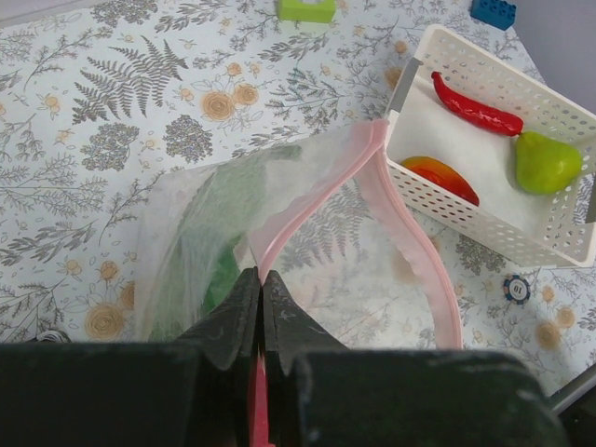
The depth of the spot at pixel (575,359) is 0.56 metres.
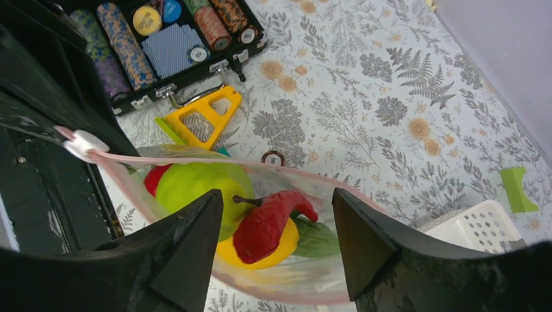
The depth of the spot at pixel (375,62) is 0.54 metres.
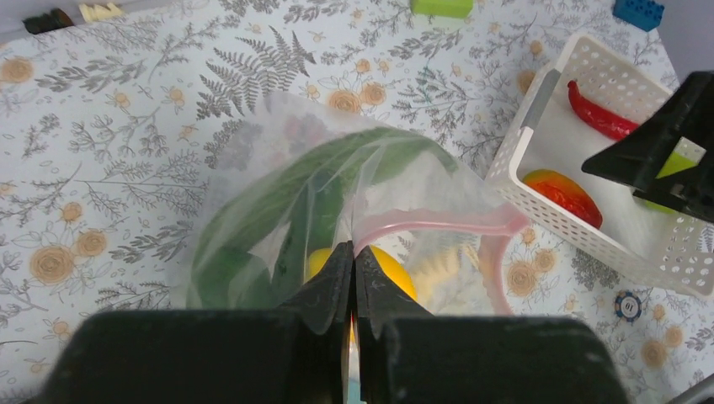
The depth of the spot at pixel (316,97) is 0.44 metres.
